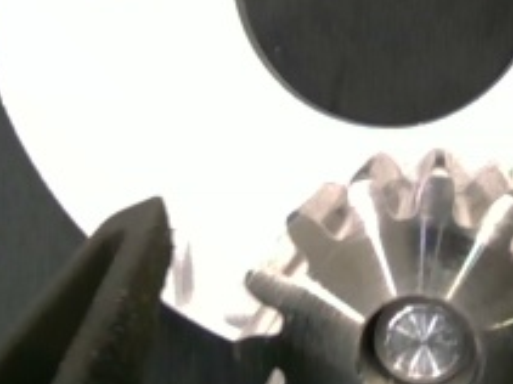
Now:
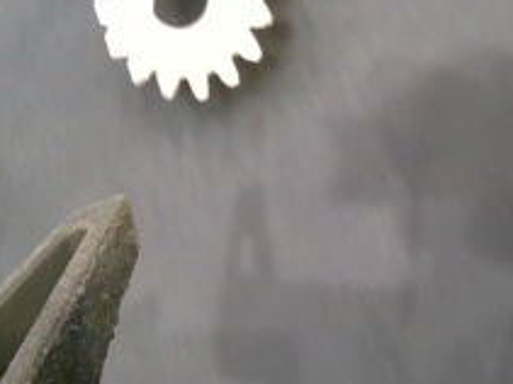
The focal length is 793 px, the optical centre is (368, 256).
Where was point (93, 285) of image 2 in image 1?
on the gripper
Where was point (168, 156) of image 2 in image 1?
out of view
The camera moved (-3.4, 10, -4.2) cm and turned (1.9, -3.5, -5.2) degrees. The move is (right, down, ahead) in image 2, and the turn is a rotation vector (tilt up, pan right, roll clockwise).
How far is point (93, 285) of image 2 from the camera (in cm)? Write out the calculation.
Match in image 1: it moves with the camera, so can't triangulate
Estimated depth ≈ 10.6 cm
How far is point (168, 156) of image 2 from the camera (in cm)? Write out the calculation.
Match in image 1: out of view, so can't triangulate
Estimated depth ≈ 21.5 cm
